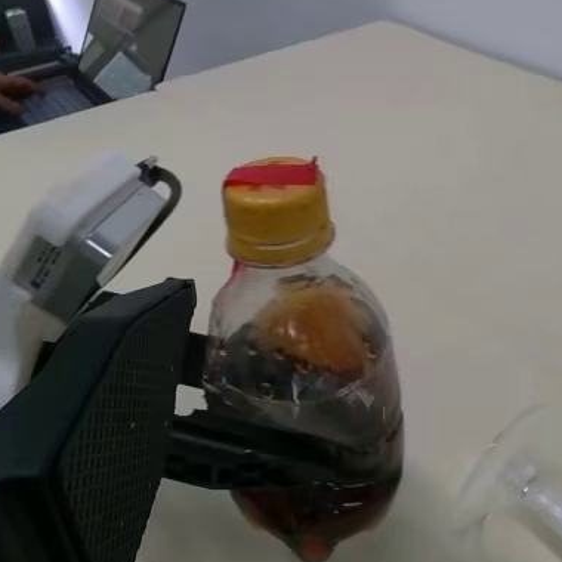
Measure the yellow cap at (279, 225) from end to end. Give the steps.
Real size ≈ 2.9 cm
Edges: (274, 159), (282, 265)
Size in the image = √((282 - 274)² + (265 - 159)²) = 106 px
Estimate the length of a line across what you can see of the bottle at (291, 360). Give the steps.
Real size ≈ 6.0 cm
Edges: (204, 375), (390, 344)
Size in the image = √((390 - 204)² + (375 - 344)²) = 189 px
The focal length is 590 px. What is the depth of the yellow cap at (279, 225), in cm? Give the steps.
Distance = focal length × real size / size in the image = 590 × 2.9 / 106 = 16.1 cm
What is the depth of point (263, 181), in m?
0.15
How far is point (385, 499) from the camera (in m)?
0.21
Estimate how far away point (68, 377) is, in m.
0.07
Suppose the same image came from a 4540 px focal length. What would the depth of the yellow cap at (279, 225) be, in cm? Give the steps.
Distance = focal length × real size / size in the image = 4540 × 2.9 / 106 = 124.2 cm
